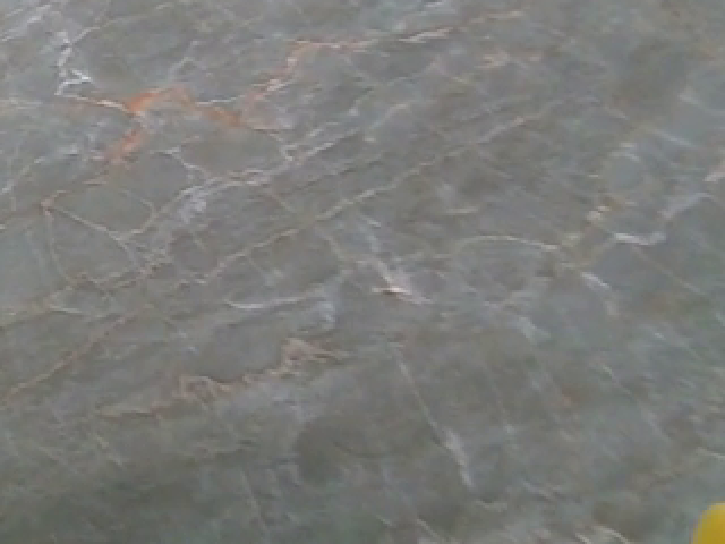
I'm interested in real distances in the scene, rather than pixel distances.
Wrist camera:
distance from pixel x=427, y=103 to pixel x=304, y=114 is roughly 33 mm
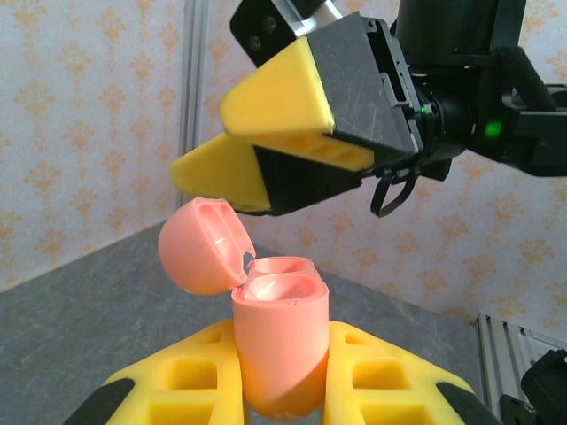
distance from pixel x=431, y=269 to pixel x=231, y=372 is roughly 722 mm
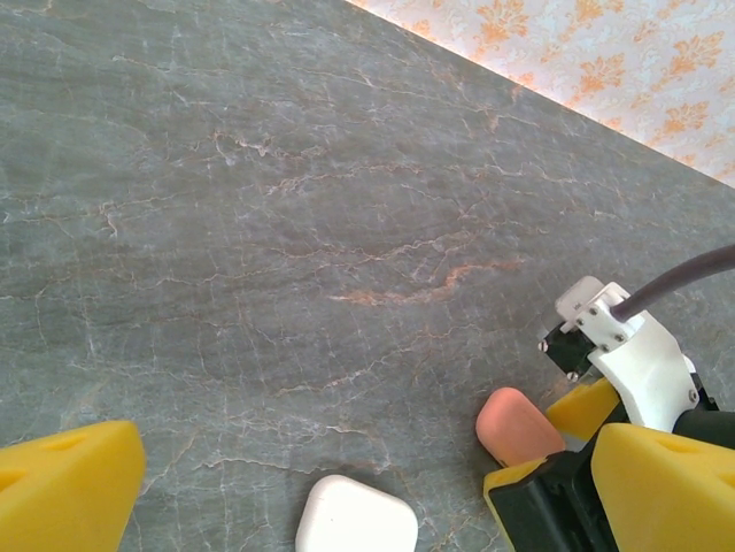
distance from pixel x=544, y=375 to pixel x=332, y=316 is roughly 168 mm
